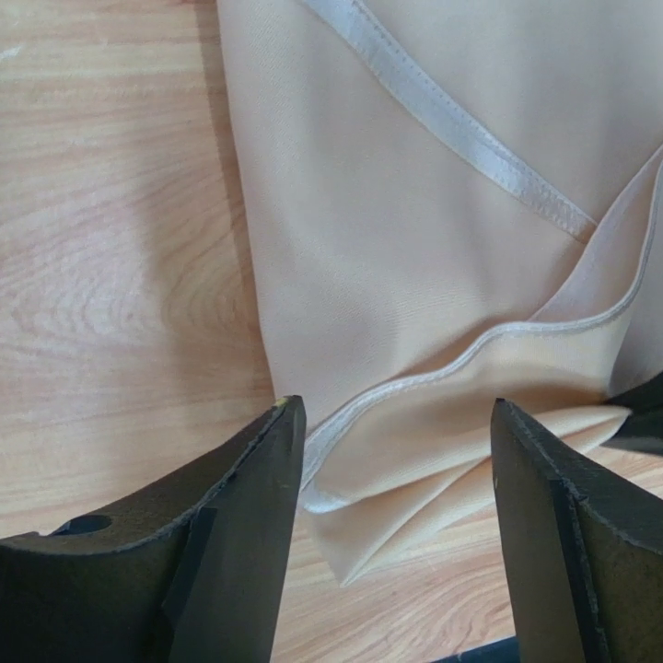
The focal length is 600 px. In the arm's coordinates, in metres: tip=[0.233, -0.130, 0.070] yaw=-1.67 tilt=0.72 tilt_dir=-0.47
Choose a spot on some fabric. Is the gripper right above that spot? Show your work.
Fabric: at (513, 226)
Spot straight below the gripper: (345, 357)
Gap right in the image ~ 0.062 m
Gap up in the image ~ 0.044 m
Image right, in the arm's axes = (cos(yaw), sin(yaw)) = (cos(-1.67), sin(-1.67)) = (-0.099, -0.995)
Image up, in the arm's axes = (-sin(yaw), cos(yaw)) = (0.995, -0.099)
Move = gap right * image right + gap up * image up = 0.062 * (-0.099, -0.995) + 0.044 * (0.995, -0.099) = (0.038, -0.066) m
New position = tip + move = (0.233, -0.130) + (0.038, -0.066) = (0.271, -0.196) m
Distance to move = sqrt(0.038**2 + (-0.066)**2) = 0.076 m
Lined up (within 0.02 m)? 0.076 >= 0.02, so no
